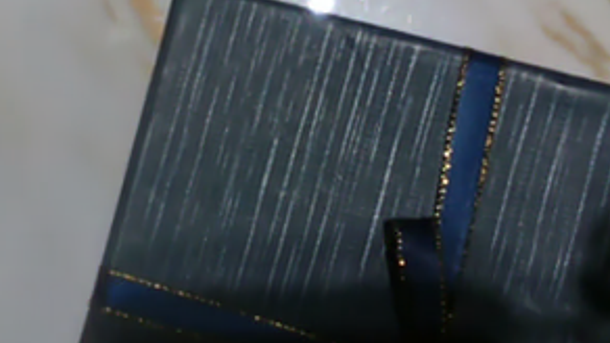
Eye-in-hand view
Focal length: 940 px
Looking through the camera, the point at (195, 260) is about 18.6cm away.
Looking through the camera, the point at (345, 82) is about 18.5cm away.
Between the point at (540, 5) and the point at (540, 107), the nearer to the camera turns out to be the point at (540, 107).
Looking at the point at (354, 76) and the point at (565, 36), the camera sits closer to the point at (354, 76).
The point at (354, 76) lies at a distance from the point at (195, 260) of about 4.8cm.
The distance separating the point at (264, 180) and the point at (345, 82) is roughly 2.5cm.
